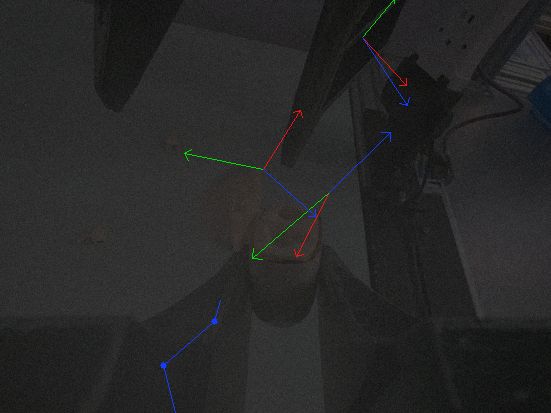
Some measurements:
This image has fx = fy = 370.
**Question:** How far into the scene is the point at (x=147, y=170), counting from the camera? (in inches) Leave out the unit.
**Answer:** 17.8

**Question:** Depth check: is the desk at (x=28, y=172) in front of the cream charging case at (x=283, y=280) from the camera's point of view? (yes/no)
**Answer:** No

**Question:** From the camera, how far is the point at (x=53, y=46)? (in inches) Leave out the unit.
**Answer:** 22.0

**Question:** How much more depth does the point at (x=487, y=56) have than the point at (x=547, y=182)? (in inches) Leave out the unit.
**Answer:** 6.0

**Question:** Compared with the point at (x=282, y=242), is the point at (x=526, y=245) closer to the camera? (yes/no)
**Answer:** No

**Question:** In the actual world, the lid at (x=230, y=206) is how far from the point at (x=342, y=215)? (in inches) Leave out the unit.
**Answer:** 14.5

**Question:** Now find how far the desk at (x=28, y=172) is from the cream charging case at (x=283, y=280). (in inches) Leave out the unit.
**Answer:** 16.4

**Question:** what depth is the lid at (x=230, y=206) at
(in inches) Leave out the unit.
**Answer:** 4.4

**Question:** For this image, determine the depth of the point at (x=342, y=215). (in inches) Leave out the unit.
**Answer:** 18.4

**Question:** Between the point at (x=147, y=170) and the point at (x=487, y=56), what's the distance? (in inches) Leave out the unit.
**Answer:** 28.0

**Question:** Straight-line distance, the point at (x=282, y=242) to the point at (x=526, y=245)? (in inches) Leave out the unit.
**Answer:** 20.1

